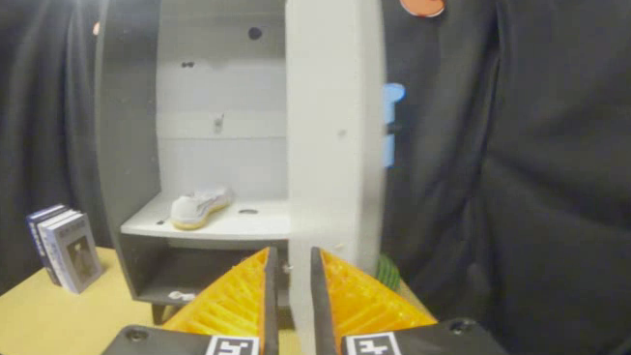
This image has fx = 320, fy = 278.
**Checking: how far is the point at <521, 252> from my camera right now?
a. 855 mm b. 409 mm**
a

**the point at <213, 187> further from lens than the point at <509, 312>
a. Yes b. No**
b

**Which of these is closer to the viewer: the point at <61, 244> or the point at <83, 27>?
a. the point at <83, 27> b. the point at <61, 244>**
b

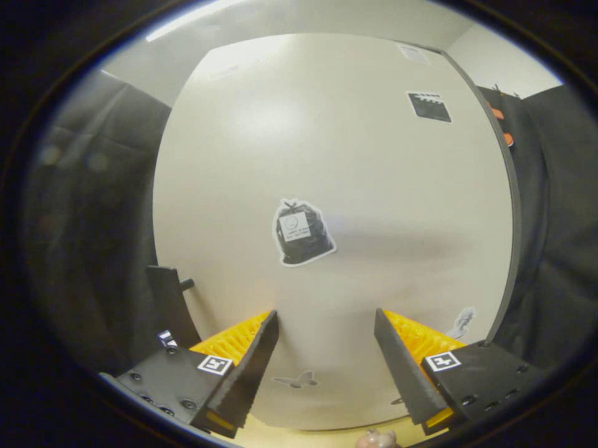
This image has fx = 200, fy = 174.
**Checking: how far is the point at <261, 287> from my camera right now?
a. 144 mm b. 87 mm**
a

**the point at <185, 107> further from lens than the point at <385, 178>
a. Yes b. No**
a

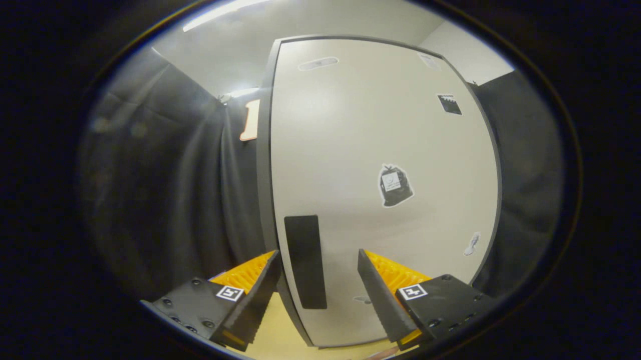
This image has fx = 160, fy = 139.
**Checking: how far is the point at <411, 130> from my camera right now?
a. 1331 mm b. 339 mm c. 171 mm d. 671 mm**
c

